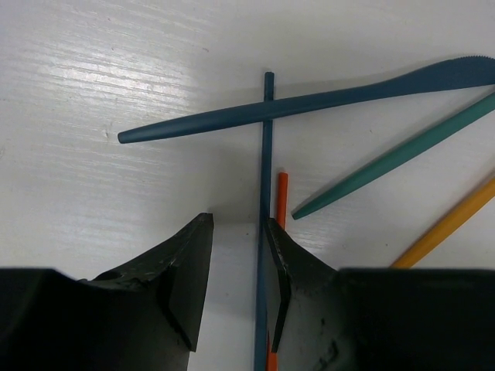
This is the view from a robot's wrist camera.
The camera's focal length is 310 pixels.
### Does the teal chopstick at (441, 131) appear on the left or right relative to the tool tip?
Right.

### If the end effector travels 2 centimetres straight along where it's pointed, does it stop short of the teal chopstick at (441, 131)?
Yes.

